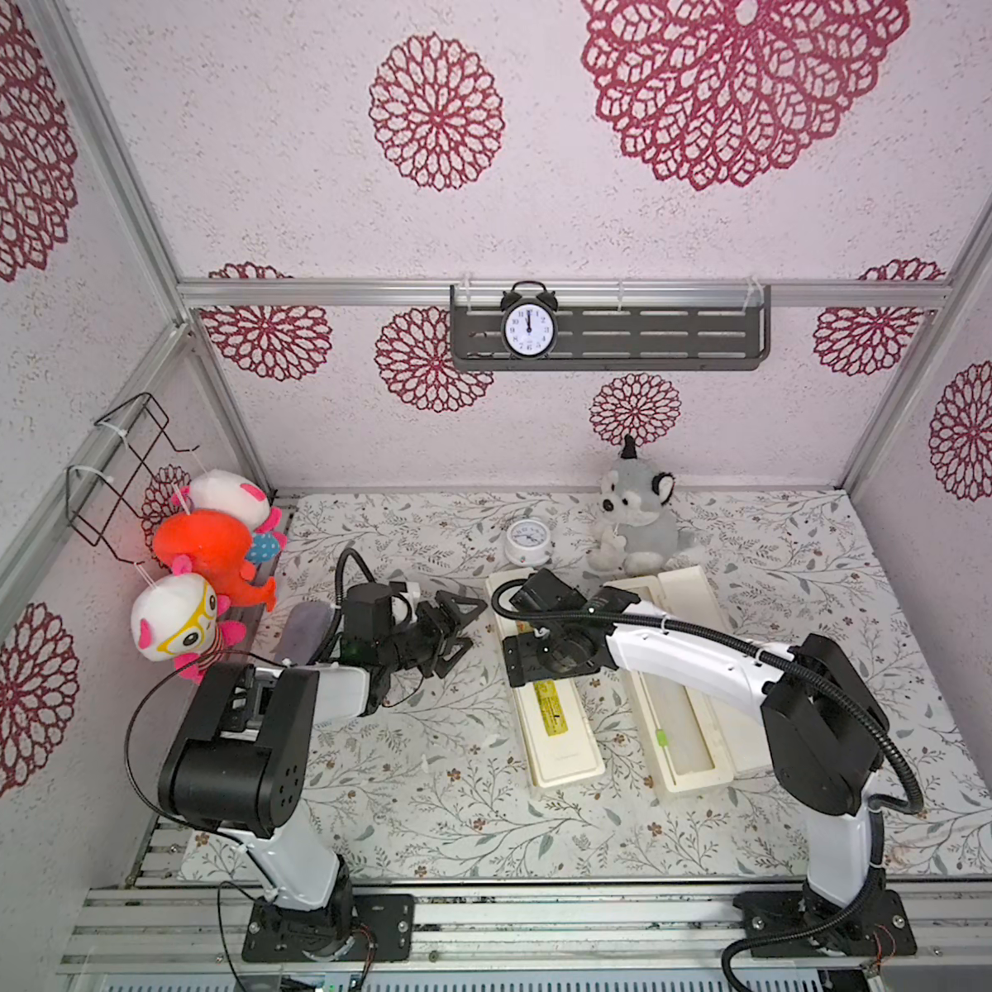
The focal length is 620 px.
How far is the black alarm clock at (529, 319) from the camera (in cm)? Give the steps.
Edge pixels: (529, 279), (529, 359)
True span ≈ 12.3 cm
Apparent span = 359 − 279 = 80 px
Distance from the camera = focal length × true span ÷ apparent span = 620 × 12.3 ÷ 80 = 95.3 cm
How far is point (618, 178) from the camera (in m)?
0.844
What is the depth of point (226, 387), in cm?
107.7
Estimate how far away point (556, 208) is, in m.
0.871
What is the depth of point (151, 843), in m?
0.844
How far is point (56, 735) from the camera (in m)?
0.737
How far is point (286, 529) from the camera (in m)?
1.199
